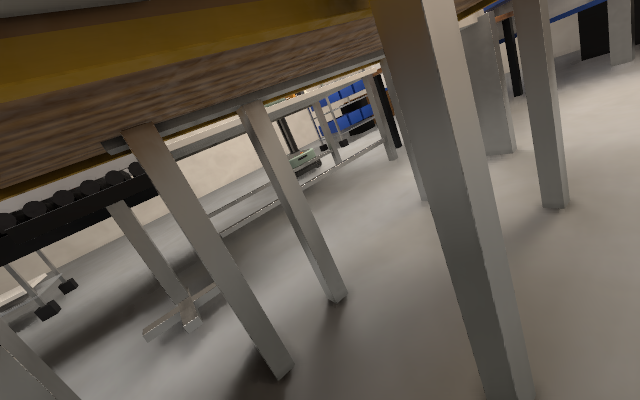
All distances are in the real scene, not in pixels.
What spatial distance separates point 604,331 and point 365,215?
3.309ft

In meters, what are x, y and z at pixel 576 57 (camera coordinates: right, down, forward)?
(3.167, -1.759, 3.211)

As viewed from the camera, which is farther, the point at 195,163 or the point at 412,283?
the point at 195,163

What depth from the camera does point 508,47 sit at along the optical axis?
96.83 inches

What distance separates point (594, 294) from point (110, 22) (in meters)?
0.952

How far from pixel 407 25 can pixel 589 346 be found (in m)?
0.684

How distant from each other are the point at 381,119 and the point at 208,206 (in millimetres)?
2980

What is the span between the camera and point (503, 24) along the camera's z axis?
7.898ft

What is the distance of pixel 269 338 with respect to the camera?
0.693m

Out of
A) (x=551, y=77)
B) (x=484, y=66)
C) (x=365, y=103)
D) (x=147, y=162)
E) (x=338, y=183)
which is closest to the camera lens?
(x=147, y=162)

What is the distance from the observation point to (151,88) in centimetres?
35.6

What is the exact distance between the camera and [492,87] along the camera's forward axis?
1362mm

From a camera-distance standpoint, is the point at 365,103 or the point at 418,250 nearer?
the point at 418,250

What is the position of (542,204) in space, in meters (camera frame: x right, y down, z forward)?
(0.795, 0.016, 0.929)

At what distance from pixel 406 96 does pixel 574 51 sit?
17.100ft

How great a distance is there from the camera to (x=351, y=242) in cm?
125.0

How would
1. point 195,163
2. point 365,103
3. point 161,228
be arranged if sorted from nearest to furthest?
point 161,228 < point 365,103 < point 195,163

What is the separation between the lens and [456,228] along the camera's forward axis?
35.5 centimetres

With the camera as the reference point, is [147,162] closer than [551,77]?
Yes

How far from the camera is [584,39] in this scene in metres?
2.813

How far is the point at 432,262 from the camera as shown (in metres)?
0.902

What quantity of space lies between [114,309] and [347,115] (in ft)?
12.048

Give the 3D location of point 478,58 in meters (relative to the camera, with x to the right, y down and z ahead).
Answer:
(0.821, -0.733, 1.347)
